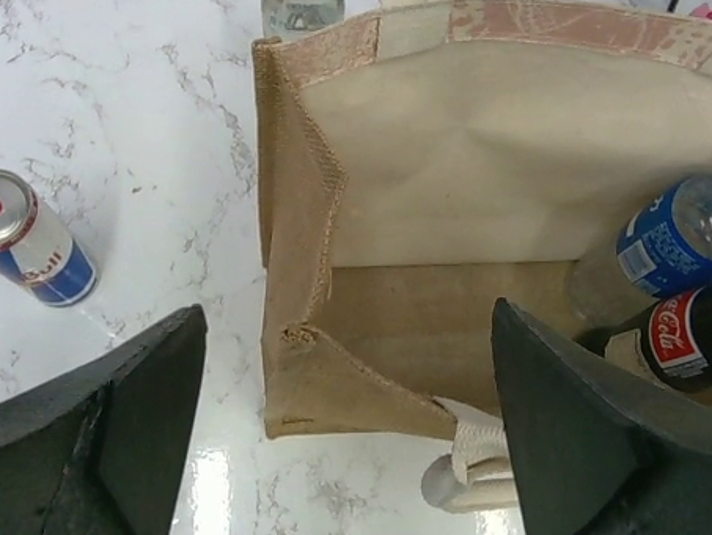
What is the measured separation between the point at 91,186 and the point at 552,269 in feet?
1.283

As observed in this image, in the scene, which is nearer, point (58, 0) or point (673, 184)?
point (673, 184)

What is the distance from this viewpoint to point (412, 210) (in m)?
0.453

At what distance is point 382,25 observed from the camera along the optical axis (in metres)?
0.286

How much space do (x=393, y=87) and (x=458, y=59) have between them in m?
0.038

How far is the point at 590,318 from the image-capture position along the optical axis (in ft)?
1.583

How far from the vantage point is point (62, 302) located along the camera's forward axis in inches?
18.17

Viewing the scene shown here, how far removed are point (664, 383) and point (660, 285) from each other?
0.201ft

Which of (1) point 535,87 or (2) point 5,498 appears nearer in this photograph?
(2) point 5,498

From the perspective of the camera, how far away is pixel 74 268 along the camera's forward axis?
1.423 feet

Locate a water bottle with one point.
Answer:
[698, 233]

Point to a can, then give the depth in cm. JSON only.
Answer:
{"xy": [18, 238], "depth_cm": 36.0}

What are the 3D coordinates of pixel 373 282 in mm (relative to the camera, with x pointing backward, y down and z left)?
(-499, 12, -14)

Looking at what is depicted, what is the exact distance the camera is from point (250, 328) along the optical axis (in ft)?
1.586

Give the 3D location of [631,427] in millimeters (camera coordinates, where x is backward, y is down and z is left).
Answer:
(-77, 20, -34)

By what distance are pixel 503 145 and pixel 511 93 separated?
1.72 inches

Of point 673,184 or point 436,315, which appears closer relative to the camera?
point 673,184

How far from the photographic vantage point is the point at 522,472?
0.125 metres

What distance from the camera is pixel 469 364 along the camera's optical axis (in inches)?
19.12
